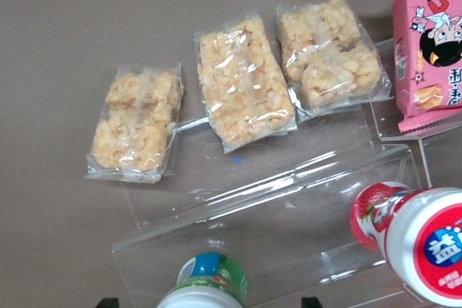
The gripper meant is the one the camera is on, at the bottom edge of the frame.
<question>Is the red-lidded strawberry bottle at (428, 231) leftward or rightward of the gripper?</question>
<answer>That's right.</answer>
